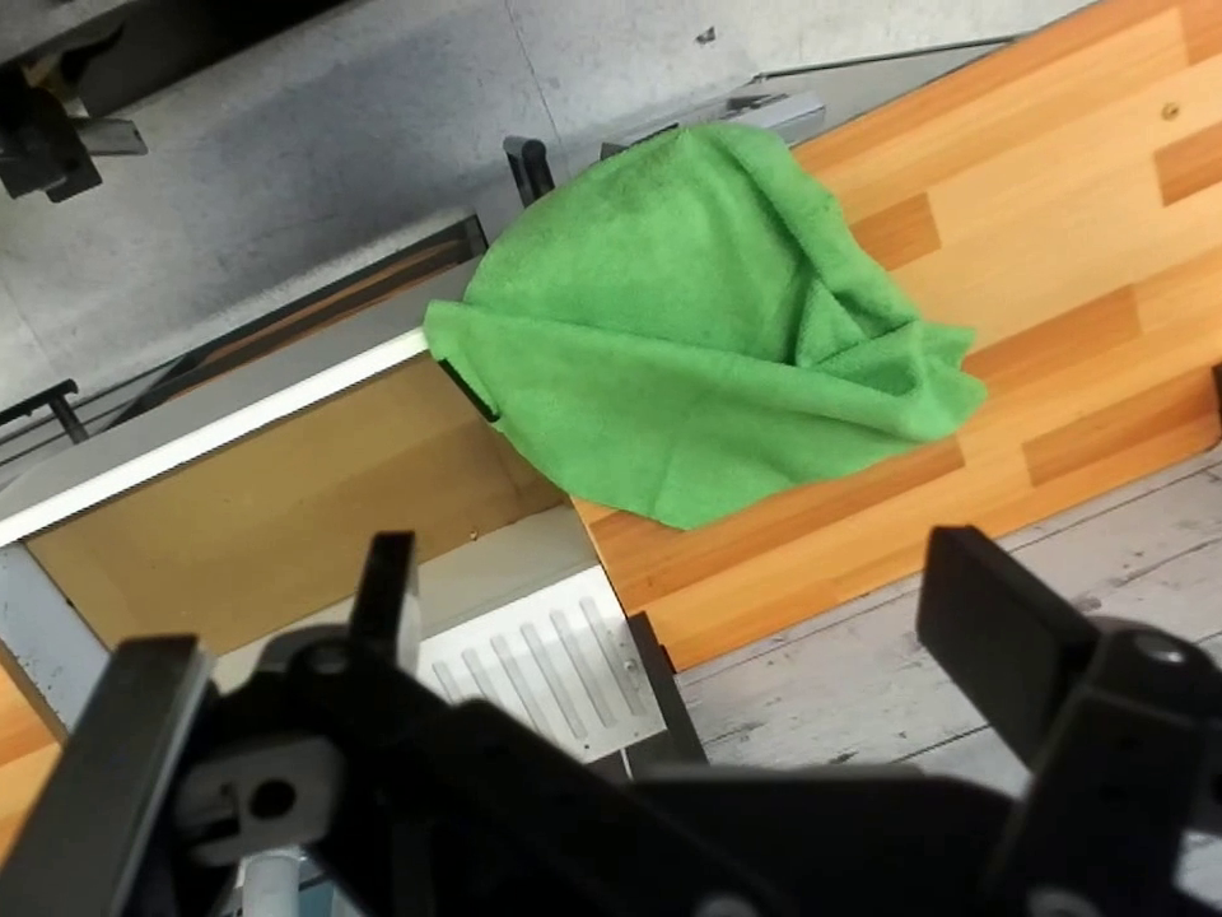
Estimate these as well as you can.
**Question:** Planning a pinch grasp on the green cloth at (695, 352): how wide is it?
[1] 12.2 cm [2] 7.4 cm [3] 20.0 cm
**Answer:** [3]

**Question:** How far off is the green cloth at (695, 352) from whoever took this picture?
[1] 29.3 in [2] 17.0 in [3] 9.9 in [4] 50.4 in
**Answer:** [2]

